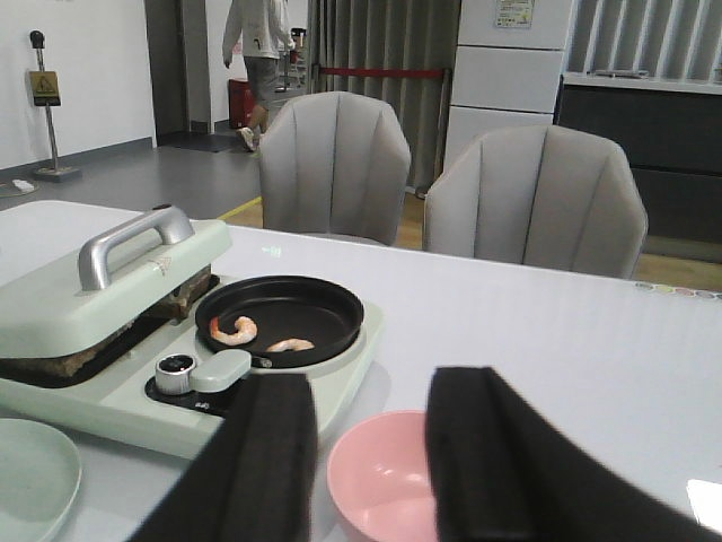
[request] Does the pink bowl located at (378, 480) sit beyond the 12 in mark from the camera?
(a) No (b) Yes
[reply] (b) Yes
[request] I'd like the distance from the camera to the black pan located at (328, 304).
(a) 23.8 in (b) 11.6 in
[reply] (a) 23.8 in
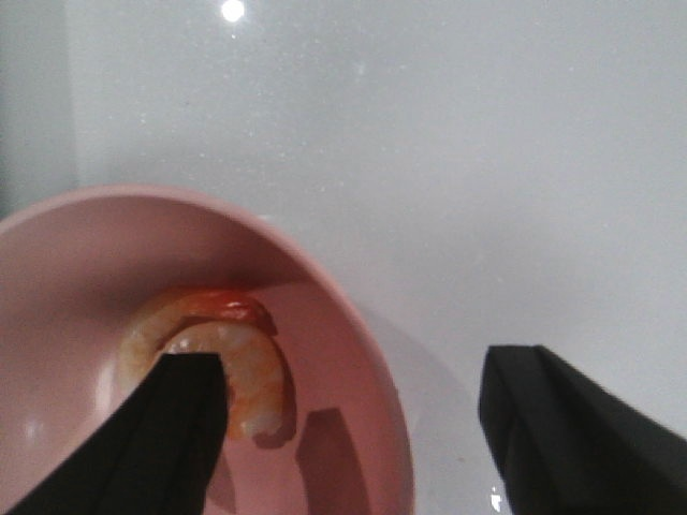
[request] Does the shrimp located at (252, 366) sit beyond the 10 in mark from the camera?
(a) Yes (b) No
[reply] (b) No
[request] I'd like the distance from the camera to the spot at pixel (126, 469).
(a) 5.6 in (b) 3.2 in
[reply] (b) 3.2 in
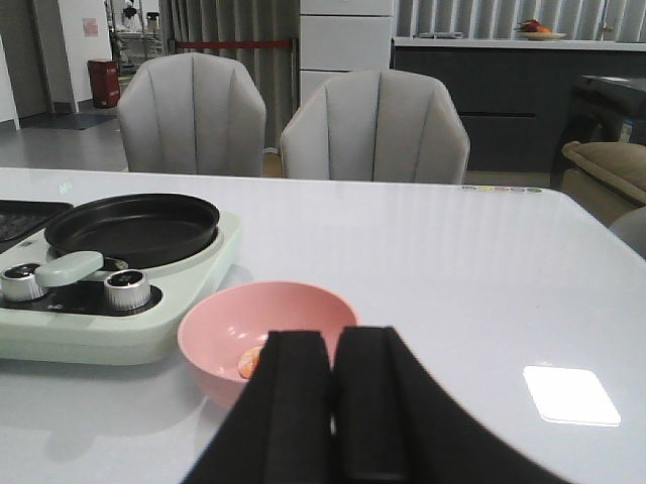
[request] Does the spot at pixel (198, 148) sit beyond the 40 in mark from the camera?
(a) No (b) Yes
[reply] (b) Yes
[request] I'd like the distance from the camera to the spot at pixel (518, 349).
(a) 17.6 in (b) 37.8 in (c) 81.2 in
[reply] (a) 17.6 in
